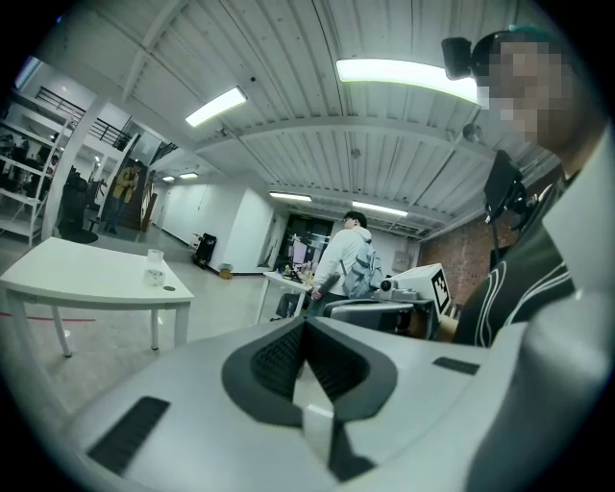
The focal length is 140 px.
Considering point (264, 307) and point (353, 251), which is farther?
point (264, 307)

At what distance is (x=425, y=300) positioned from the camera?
5.64 inches

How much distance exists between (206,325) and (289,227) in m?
3.579

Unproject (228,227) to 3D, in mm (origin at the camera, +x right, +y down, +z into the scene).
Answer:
(-1859, -431, 3190)

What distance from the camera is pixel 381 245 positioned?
3911mm

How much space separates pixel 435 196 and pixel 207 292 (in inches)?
173.90

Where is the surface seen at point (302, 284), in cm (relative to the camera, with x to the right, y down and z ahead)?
(-4.6, 43.2, 154.2)

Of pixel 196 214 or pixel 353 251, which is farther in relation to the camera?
pixel 196 214

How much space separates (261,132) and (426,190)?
2.826m

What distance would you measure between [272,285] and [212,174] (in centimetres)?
376.4

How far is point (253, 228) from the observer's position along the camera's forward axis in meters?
3.772

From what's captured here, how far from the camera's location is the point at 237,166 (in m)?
3.149

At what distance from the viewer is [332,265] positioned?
1.178m

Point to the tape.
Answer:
(154, 277)

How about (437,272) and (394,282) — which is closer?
(437,272)

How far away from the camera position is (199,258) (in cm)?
311.5

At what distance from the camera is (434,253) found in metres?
2.888

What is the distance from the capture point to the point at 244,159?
9.233 ft
